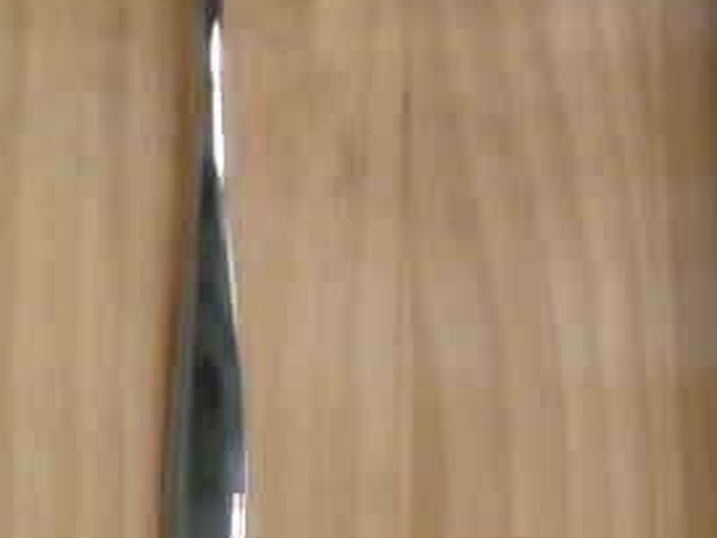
Is the spot at pixel (x=93, y=291) less than 20 cm out from the lens? Write 1 for yes and 0 for no. Answer: 0
How far back from the lens is the spot at pixel (x=618, y=243) in cm? Answer: 40.7
Find the real distance, not the image one, between the spot at pixel (x=549, y=172) and the spot at pixel (x=612, y=473). I need it in cm. Answer: 8.1
I'd like the distance from the camera to the spot at pixel (x=291, y=246). I need it in cm. Answer: 40.9
distance the spot at pixel (x=618, y=243) and the spot at pixel (x=93, y=291)
I need it in cm. Answer: 13.3
I want to know how far the spot at pixel (x=549, y=172) is from the camera. I need it in cm. Answer: 41.3
Distance, the spot at pixel (x=367, y=56) to the spot at pixel (x=291, y=246) in cm? Answer: 5.5
